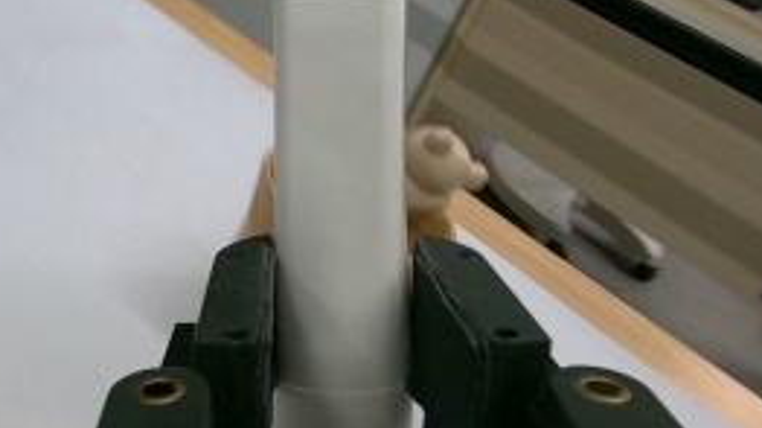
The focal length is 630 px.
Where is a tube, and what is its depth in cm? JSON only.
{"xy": [338, 190], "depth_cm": 8.3}
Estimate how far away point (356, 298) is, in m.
0.088
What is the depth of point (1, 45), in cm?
37.4
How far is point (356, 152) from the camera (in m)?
0.083
